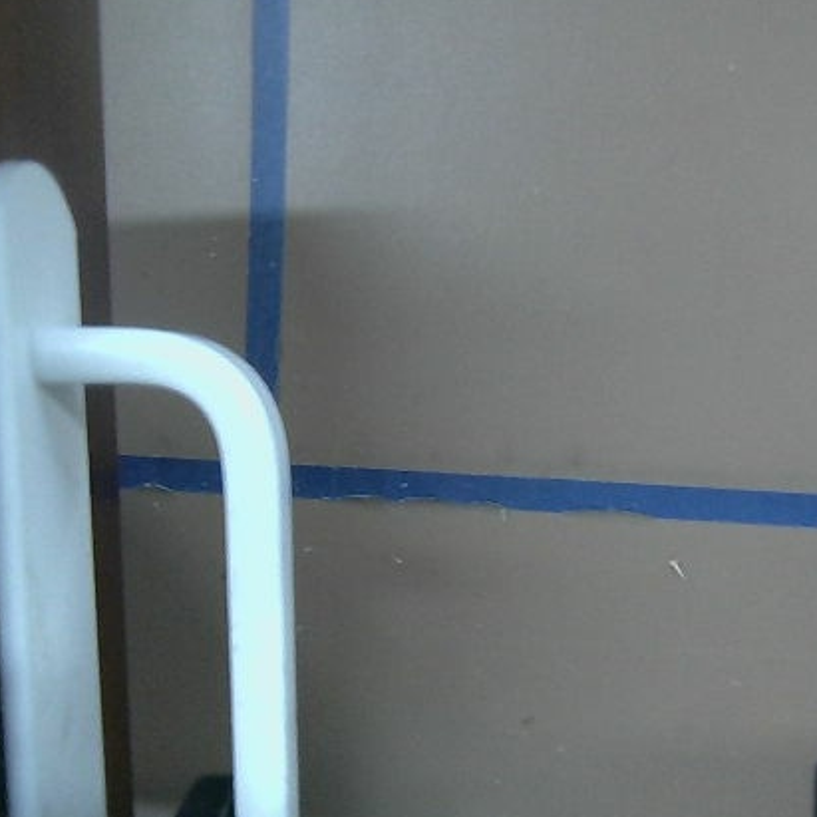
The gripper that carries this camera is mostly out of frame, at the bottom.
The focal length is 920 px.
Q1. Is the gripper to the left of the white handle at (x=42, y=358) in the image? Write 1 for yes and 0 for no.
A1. 0

